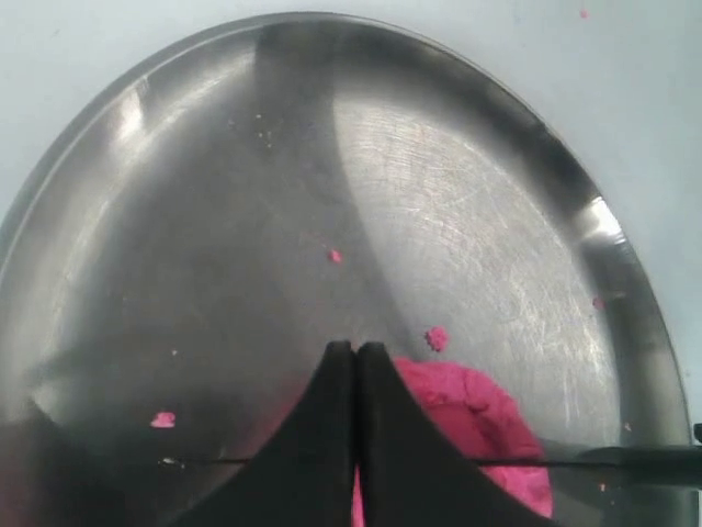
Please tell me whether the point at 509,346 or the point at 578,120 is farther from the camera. The point at 578,120
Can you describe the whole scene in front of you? A round, shiny metal dish sits on a pale surface and fills most of the view. A bright pink, soft-looking lump lies on it near the bottom, partly hidden by your dark gripper, and small pink bits are scattered around. A thin dark rod-like shape also crosses the lower part of the view.
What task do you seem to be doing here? Handling a soft pink material on a metal dish
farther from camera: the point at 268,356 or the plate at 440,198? The plate at 440,198
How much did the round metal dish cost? I can't tell what the dish cost from a photo.
